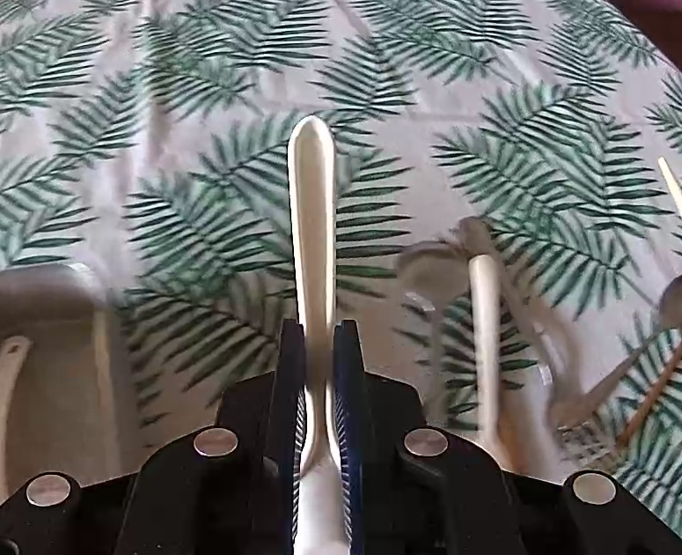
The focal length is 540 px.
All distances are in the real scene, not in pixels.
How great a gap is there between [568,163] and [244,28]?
0.964ft

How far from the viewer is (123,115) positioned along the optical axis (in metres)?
0.369

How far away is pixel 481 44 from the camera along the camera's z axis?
43.3 centimetres

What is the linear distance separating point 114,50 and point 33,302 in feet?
0.883

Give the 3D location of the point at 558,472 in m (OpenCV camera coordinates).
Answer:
(0.110, 0.102, 0.248)

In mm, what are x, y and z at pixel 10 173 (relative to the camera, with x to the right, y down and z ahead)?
(-240, -69, 335)

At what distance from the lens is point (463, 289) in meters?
0.304

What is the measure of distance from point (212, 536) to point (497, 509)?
41 millimetres

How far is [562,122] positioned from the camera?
0.384 metres

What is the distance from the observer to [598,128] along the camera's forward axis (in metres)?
0.380

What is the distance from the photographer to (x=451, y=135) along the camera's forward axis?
368 mm

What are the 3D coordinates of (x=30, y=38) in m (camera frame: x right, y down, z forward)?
(-0.303, -0.224, 0.426)

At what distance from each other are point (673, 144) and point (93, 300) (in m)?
0.438

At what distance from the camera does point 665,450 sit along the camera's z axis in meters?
0.252

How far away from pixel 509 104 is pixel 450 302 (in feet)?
0.610

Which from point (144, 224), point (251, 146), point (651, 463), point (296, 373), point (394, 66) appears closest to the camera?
point (296, 373)

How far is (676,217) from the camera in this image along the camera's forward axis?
339mm

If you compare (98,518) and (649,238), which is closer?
(98,518)

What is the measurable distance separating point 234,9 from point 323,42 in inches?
4.03

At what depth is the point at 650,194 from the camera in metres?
0.349

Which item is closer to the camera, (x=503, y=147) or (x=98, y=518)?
(x=98, y=518)

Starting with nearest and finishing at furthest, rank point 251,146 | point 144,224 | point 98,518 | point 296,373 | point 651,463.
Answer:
point 98,518, point 296,373, point 651,463, point 144,224, point 251,146
